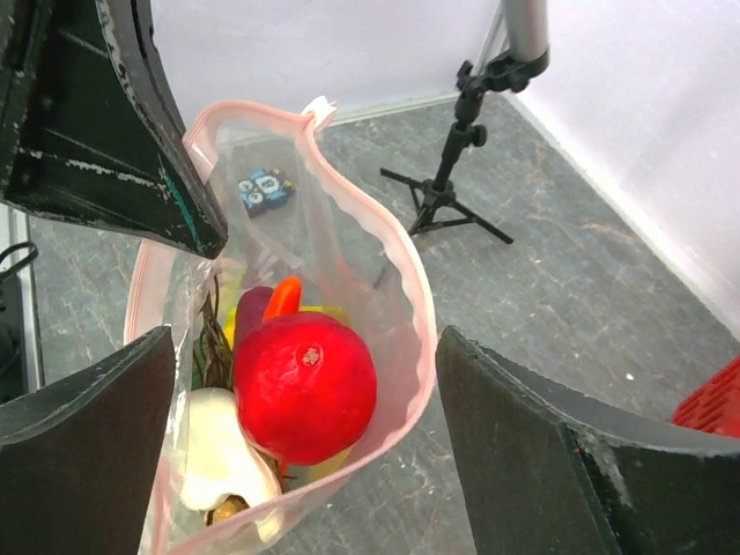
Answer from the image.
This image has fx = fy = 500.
Input: Is the red round fruit at pixel (304,378) positioned less than 40 mm from the arm's fingertips? Reply YES or NO.
Output: NO
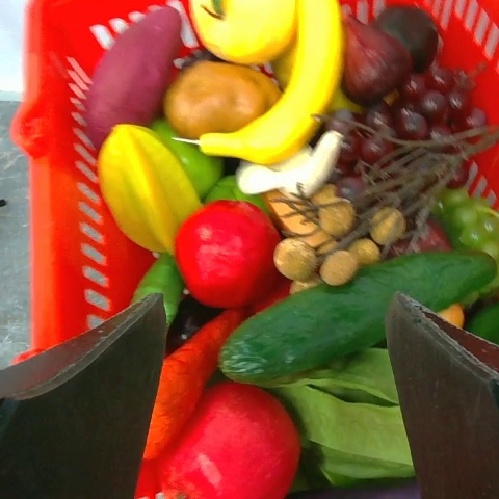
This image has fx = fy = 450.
Input: Is the dark green cucumber at pixel (498,324) positioned less than 500 mm from the arm's fingertips? Reply YES or NO.
Output: YES
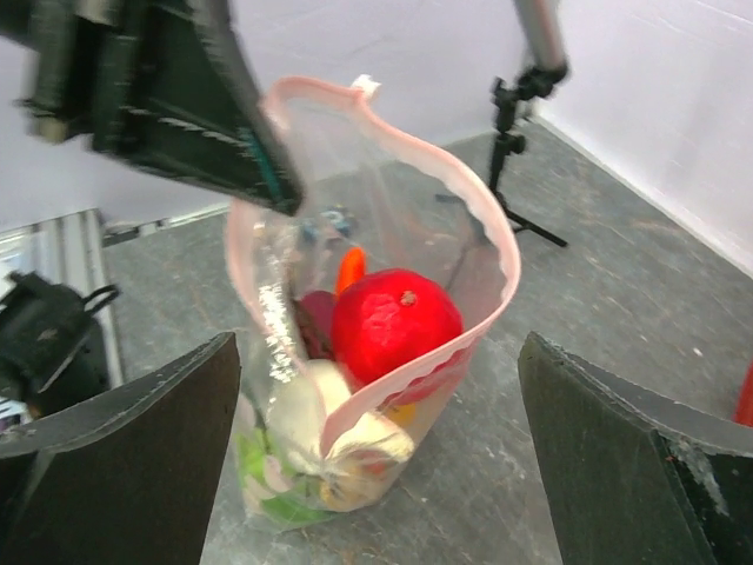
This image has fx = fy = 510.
Input: Is the red round fruit at pixel (395,314) positioned less than 200 mm from the arm's fingertips? Reply YES or NO.
Output: YES
